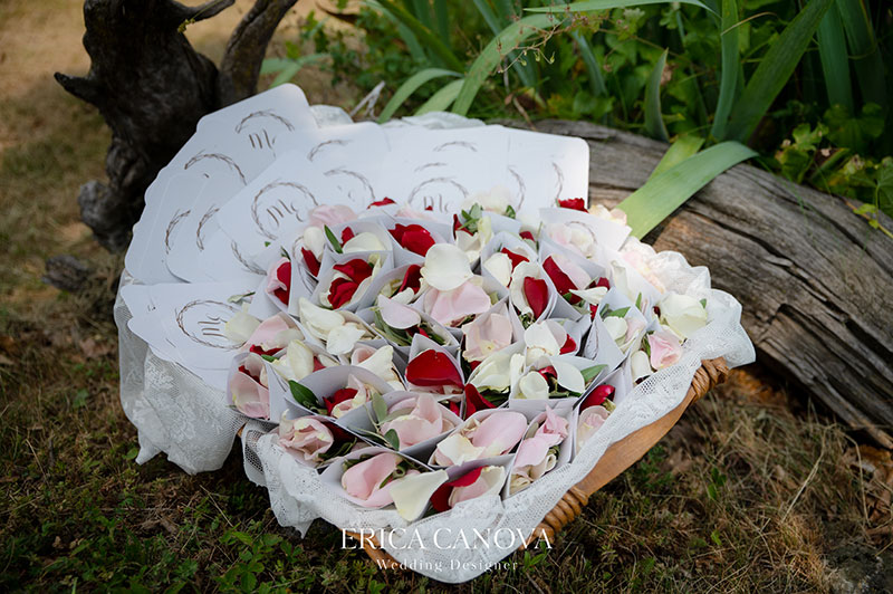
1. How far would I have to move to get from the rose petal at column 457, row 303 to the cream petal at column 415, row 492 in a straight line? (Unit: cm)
18.7 cm.
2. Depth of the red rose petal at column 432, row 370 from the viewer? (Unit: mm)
734 mm.
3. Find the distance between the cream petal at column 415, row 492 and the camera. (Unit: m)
0.670 m.
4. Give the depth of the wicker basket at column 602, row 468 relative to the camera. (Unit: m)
0.720 m.
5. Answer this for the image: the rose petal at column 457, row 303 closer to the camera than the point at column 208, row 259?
Yes.
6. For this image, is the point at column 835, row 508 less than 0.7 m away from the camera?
No.
